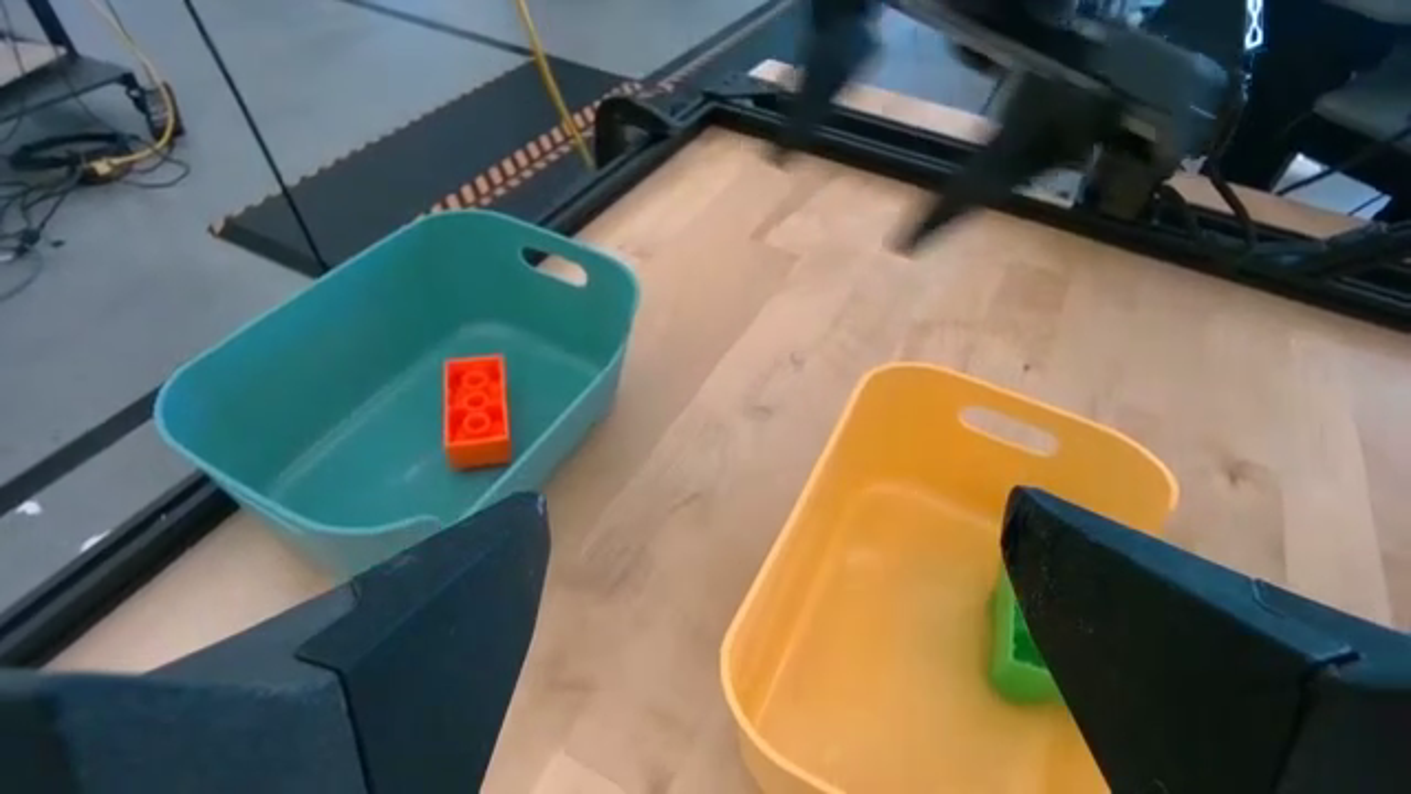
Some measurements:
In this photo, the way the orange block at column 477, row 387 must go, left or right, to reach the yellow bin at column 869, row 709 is right.
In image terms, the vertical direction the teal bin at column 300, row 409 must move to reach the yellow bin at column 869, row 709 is down.
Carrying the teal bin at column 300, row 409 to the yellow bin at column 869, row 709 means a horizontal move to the right in the frame.
